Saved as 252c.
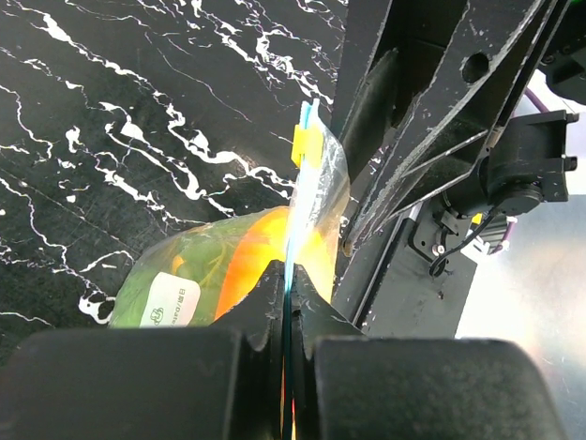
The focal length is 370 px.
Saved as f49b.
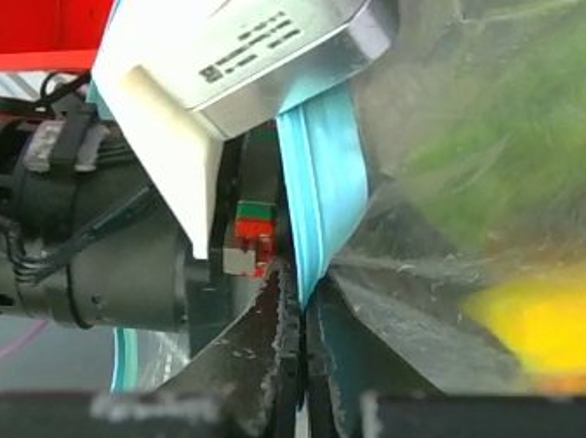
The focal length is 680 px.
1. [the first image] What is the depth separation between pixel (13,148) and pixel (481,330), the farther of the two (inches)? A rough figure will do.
Pixel (481,330) is farther by 6 inches.
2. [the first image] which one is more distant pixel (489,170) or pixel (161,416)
That would be pixel (489,170).
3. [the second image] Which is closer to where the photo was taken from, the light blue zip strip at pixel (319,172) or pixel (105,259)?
The light blue zip strip at pixel (319,172) sits closer.
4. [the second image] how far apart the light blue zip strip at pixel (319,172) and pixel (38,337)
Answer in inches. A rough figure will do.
Roughly 23 inches.
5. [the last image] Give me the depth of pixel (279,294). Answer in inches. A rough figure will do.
I'd estimate 5 inches.
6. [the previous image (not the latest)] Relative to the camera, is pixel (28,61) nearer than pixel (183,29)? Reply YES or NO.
YES
